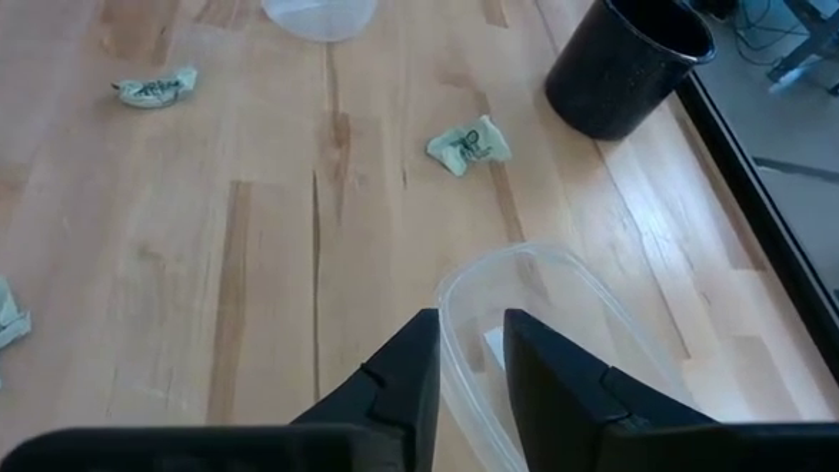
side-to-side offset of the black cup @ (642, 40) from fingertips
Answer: 12.6 cm to the right, more or less.
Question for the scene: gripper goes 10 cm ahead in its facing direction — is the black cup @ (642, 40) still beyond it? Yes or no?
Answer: Yes.
